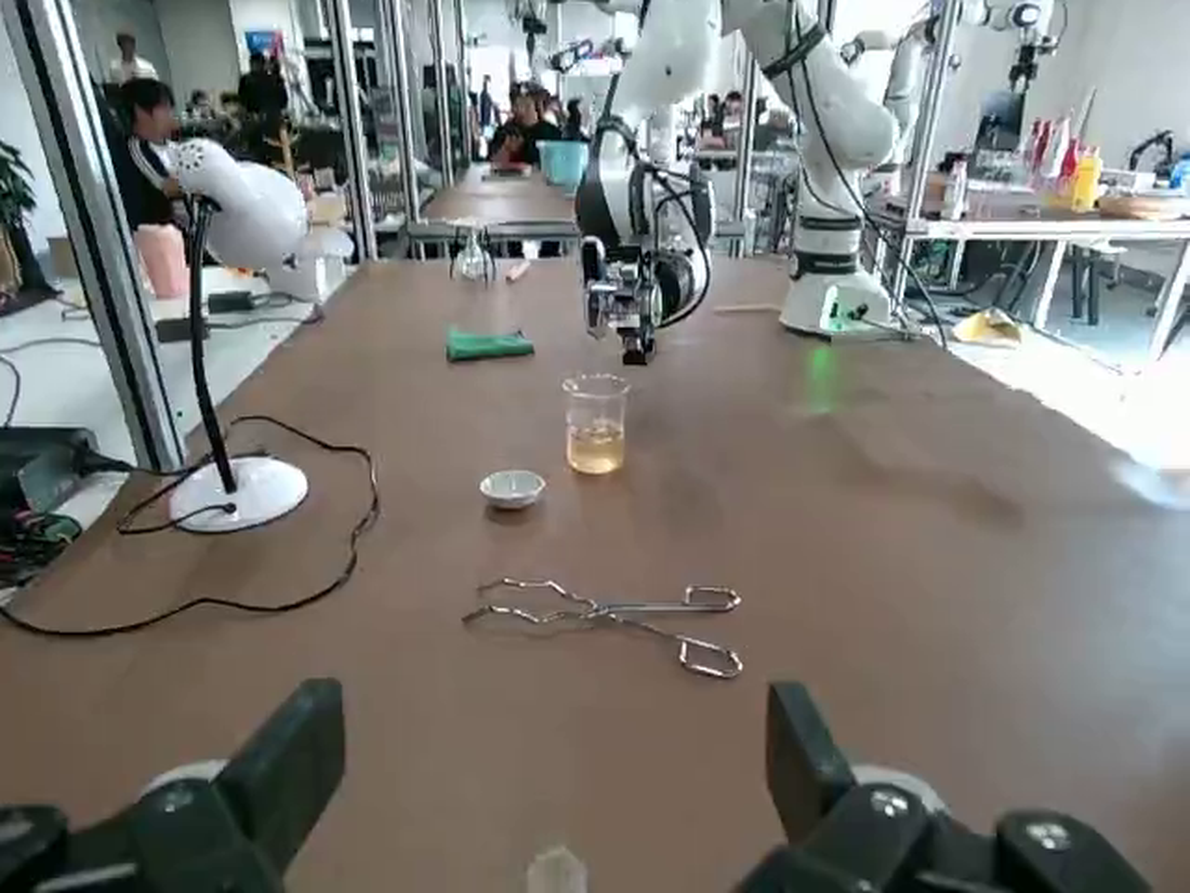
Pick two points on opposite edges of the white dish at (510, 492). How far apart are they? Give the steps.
Physical size ≈ 6.7 cm
Opposite edges: (480, 490), (543, 490)
Size in pixels = 543 − 480 = 63 px
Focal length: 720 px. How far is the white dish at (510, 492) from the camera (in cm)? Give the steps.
Depth = focal length × physical size ÷ size in pixels = 720 × 6.7 ÷ 63 = 76.6 cm
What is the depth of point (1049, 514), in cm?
76.7
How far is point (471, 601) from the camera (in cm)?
62.7
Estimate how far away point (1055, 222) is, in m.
2.702
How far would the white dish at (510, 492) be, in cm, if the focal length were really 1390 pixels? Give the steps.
Depth = focal length × physical size ÷ size in pixels = 1390 × 6.7 ÷ 63 = 147.8 cm
